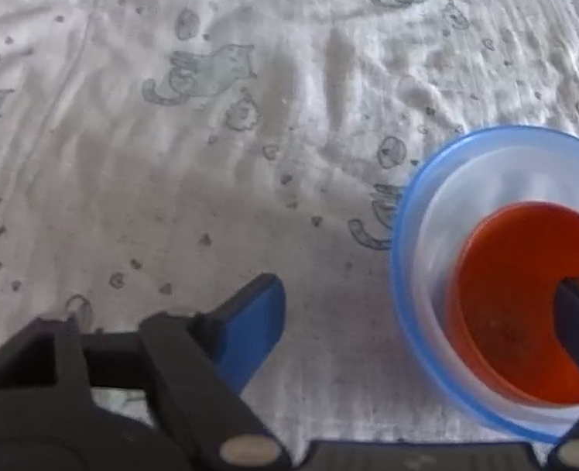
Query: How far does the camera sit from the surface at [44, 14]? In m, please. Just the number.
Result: 0.238
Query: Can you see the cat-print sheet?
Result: Yep
